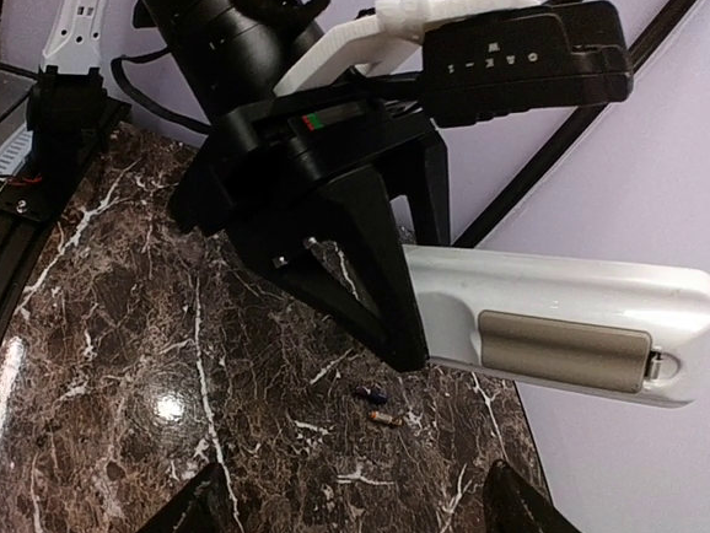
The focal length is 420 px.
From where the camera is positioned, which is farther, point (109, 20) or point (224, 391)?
point (109, 20)

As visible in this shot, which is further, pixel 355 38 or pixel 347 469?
pixel 347 469

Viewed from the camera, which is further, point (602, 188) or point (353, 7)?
point (602, 188)

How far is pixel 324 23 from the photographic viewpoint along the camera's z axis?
551 mm

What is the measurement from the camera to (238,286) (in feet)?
1.596

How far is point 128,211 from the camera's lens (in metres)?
0.461

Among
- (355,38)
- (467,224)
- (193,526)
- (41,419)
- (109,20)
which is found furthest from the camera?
(467,224)

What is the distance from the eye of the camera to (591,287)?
4.28 inches

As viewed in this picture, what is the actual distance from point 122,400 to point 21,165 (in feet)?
1.078

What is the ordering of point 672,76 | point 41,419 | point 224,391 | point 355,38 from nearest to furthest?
point 355,38
point 41,419
point 224,391
point 672,76

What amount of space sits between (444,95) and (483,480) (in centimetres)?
52.3

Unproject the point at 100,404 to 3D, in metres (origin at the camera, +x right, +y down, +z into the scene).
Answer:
(-0.222, 0.119, 0.306)

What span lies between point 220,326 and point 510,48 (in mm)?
415

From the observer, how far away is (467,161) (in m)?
0.781

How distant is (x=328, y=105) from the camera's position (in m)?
0.121

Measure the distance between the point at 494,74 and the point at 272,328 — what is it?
0.425m

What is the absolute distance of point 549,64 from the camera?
0.075 meters

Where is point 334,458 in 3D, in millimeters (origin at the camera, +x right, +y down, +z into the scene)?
(-21, 197, 402)

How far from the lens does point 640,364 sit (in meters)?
0.100

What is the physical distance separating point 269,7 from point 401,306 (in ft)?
0.368

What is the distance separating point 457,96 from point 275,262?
0.086 meters

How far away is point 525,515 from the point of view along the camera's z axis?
0.072m

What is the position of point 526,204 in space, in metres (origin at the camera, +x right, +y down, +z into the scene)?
(0.350, -0.127, 0.807)
